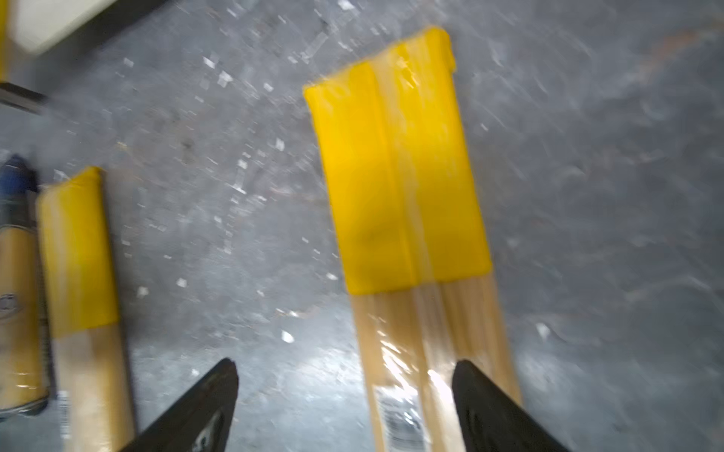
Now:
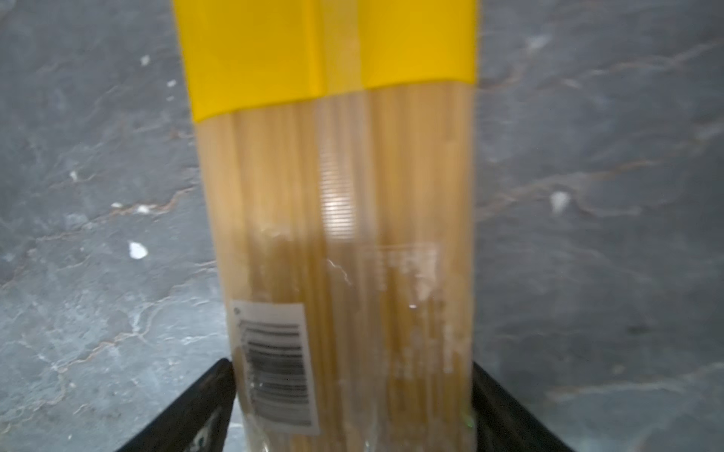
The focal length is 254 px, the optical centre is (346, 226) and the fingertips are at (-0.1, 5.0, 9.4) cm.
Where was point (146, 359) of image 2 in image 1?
[282, 407]
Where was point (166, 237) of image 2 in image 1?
[304, 331]
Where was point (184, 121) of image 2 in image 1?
[321, 270]
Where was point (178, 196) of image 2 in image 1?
[313, 308]
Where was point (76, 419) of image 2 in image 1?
[234, 445]
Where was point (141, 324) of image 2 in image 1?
[283, 383]
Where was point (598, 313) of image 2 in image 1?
[588, 411]
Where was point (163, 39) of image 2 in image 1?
[315, 231]
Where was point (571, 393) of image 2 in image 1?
out of view
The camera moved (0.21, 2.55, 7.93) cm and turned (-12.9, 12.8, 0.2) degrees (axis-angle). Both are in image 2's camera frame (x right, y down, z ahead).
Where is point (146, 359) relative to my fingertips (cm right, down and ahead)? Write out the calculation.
Match in image 1: (282, 407)
Lens distortion: small
With the camera's turn undone = (282, 407) rotated by (12.9, -12.8, -0.2) degrees = (230, 342)
Parallax in x = 230 - 146 = 84 px
Pixels from centre = 230 - 346 = -116 px
Depth = (focal length * move right - pixels from centre * move ahead) / parallax = (254 * 0.21 - (-116) * 7.93) / 84 = (53.34 - (-919.88)) / 84 = 973.22 / 84 = 11.6 cm
Right of the camera: about -9.1 cm
Down from the camera: about 5.7 cm
Offset = (right, down, depth) - fingertips = (-9.1, 5.7, 11.6) - (-0.1, 5.0, 9.4) = (-9.0, 0.7, 2.2) cm
Between the fingers? no
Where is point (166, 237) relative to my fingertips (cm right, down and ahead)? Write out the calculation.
Match in image 1: (304, 331)
Lens distortion: small
With the camera's turn undone = (304, 331) rotated by (12.9, -12.8, -0.2) degrees = (247, 273)
Parallax in x = 247 - 166 = 81 px
Pixels from centre = 247 - 346 = -99 px
Depth = (focal length * move right - pixels from centre * move ahead) / parallax = (254 * 0.21 - (-99) * 7.93) / 81 = (53.34 - (-785.07)) / 81 = 838.41 / 81 = 10.4 cm
Right of the camera = (x - centre x) * depth / focal length = (166 - 346) * 10.4 / 254 = -7.4 cm
Down from the camera = (y - centre y) * depth / focal length = (237 - 226) * 10.4 / 254 = 0.5 cm
Offset = (right, down, depth) - fingertips = (-7.4, 0.5, 10.4) - (-0.1, 5.0, 9.4) = (-7.3, -4.5, 1.0) cm
Between the fingers? no
